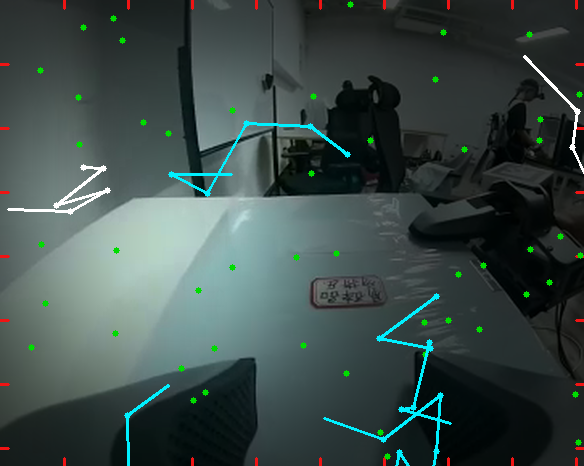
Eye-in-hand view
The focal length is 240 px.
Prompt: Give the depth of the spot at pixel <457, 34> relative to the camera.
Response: About 134.7 in

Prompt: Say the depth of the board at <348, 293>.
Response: About 5.0 in

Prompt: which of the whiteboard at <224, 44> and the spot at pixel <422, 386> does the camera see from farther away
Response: The whiteboard at <224, 44>

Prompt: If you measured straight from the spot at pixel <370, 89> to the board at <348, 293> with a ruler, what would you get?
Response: About 57.6 in

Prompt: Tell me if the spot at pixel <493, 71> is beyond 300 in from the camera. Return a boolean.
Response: False

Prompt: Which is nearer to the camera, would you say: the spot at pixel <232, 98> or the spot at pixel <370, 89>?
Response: The spot at pixel <232, 98>

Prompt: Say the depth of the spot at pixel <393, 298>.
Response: About 4.7 in

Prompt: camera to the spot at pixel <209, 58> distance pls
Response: About 28.8 in

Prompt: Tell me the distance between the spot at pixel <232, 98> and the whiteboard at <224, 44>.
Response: About 8.9 in

